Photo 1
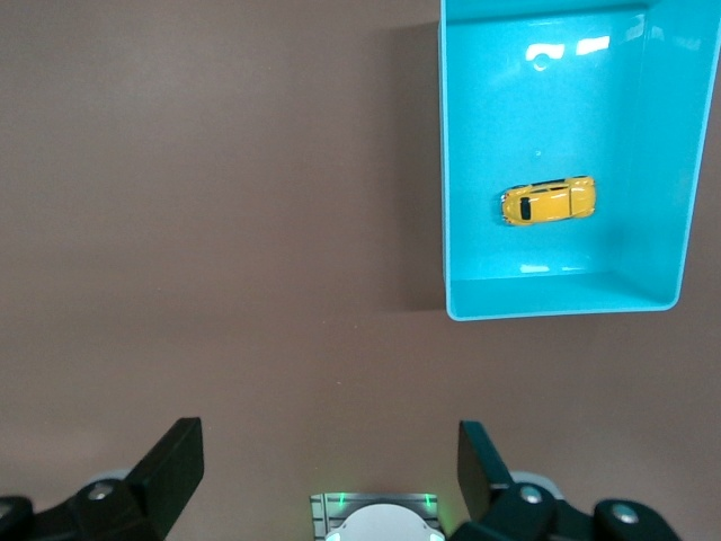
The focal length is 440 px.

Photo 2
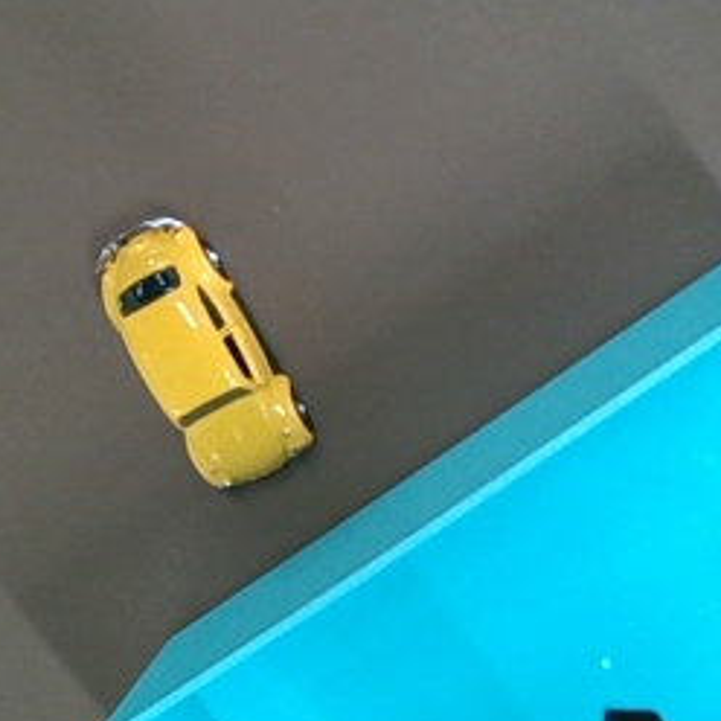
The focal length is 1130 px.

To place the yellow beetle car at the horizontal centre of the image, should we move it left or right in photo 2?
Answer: Right.
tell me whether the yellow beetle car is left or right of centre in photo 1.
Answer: Right.
